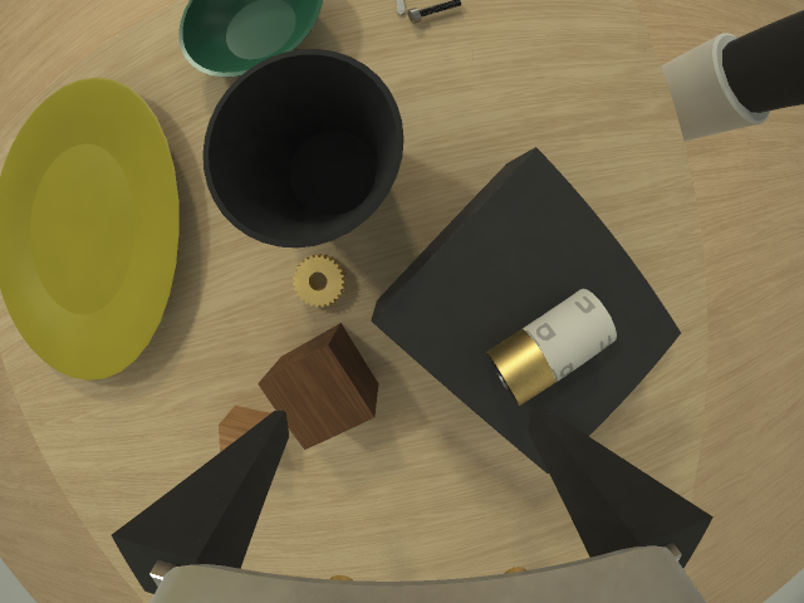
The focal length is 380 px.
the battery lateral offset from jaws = Right: 68 mm
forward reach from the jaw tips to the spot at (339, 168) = 112 mm
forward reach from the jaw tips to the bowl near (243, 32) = 117 mm
